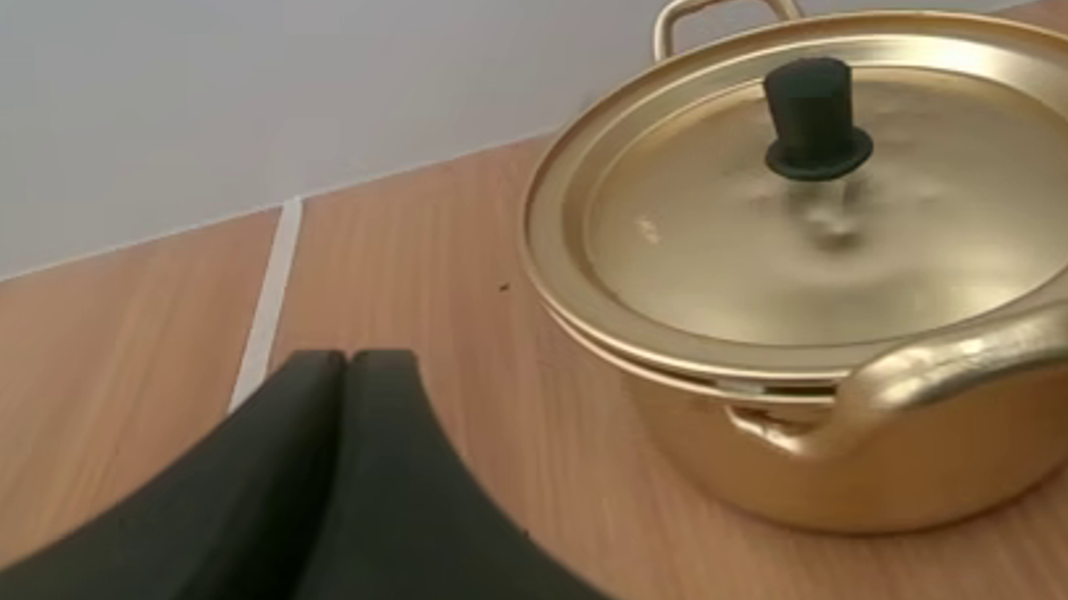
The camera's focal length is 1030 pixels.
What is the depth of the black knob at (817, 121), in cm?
27.2
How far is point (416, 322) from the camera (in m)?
0.403
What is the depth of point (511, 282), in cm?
40.6
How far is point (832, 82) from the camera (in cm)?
26.1
